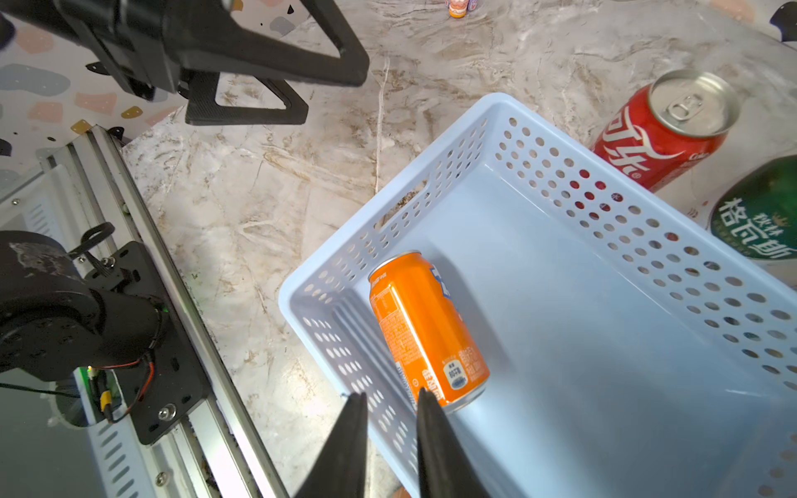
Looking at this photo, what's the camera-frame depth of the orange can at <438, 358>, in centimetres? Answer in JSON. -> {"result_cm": 20.0}
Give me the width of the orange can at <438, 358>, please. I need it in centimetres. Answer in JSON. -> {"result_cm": 5.9}
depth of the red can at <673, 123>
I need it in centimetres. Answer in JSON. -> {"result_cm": 19.1}
